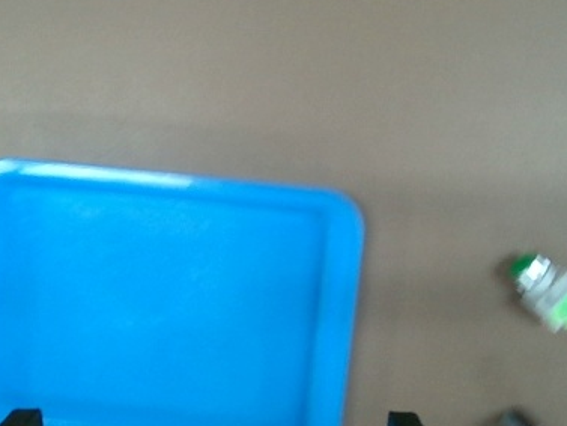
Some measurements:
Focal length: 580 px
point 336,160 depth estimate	50.8 cm
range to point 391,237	51.6 cm
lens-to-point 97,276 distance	50.7 cm
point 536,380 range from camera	53.3 cm
